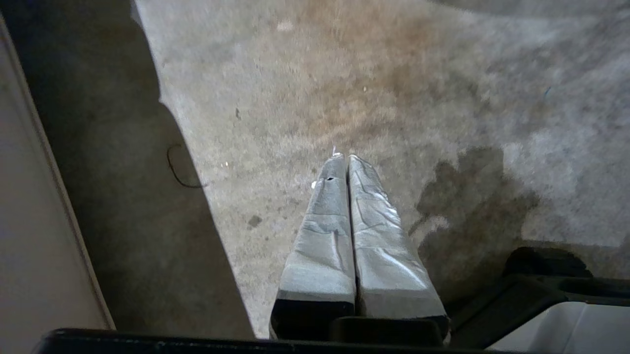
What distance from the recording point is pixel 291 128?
54.7 centimetres

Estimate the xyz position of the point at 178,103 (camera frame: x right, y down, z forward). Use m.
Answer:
(-0.237, -0.140, 0.552)

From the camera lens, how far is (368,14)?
533 millimetres

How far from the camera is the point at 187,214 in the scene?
56.0 centimetres

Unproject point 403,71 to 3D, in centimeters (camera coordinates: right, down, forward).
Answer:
(14.8, -18.8, 53.5)

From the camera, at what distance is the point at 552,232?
53.7 centimetres

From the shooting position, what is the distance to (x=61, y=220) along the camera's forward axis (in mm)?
402

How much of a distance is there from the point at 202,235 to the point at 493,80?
0.563m

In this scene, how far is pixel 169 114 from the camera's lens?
55.4 cm

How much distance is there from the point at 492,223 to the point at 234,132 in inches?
18.41

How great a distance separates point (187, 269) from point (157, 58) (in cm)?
37.3

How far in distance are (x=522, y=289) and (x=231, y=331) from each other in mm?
461

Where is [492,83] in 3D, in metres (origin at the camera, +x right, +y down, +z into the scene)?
(0.296, -0.167, 0.530)

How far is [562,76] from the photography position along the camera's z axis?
20.64 inches

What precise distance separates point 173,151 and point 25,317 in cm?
30.6

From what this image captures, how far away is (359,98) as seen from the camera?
540 mm

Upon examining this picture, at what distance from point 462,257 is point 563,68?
1.167 ft

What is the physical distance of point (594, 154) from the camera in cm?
52.8
